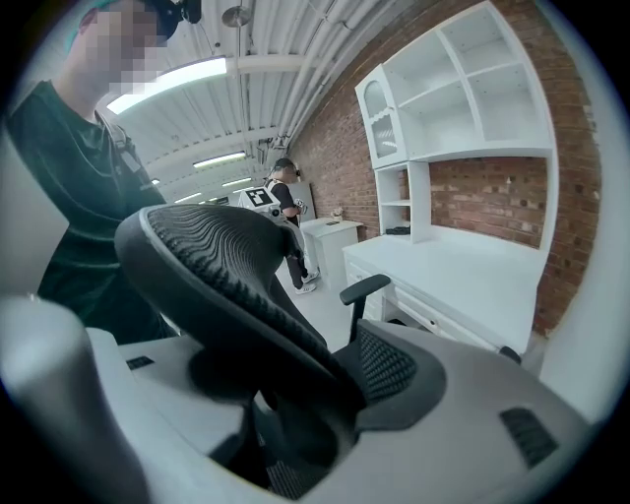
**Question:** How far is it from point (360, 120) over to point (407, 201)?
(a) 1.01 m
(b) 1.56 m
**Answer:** (a)

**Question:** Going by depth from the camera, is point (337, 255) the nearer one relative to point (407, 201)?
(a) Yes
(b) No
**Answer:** (b)

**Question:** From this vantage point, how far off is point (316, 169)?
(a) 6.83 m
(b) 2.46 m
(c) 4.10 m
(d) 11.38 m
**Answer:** (b)

